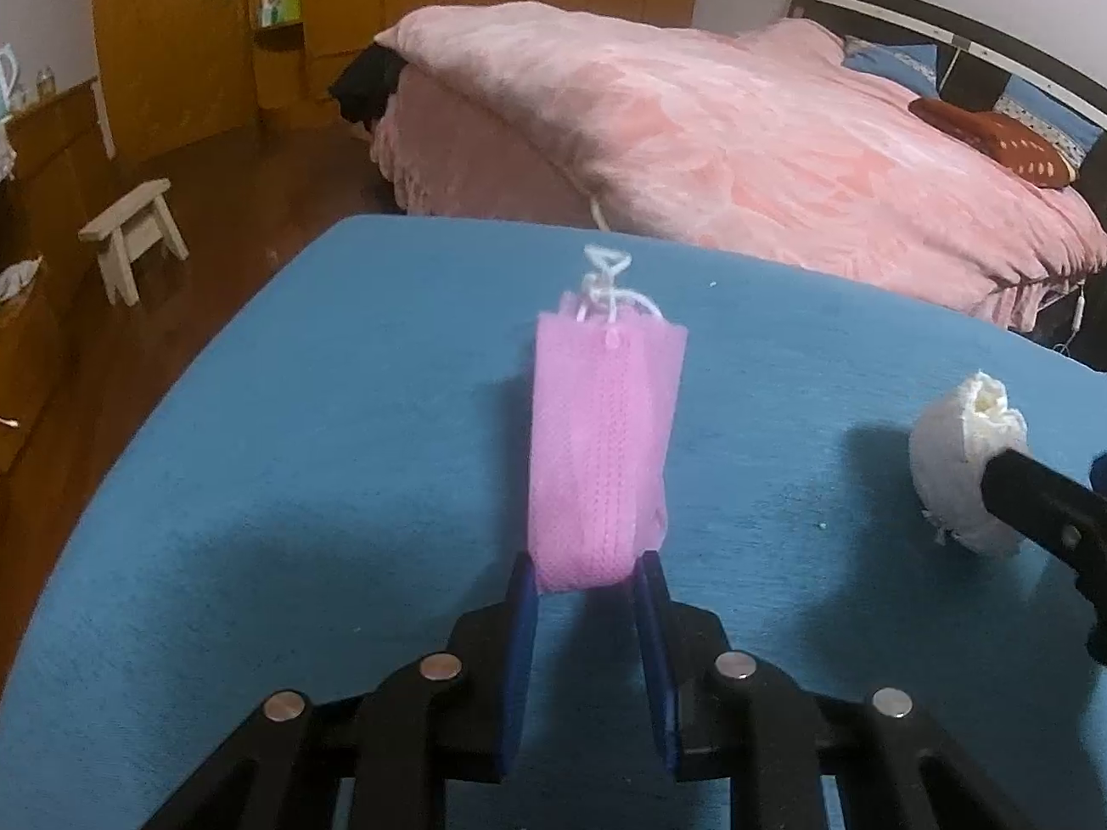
The blue table cloth @ (289,491) is where the folded pink face mask has to end up. Which way does it move, left or right? left
Quick one: the folded pink face mask wider than 20 mm? Return a boolean. true
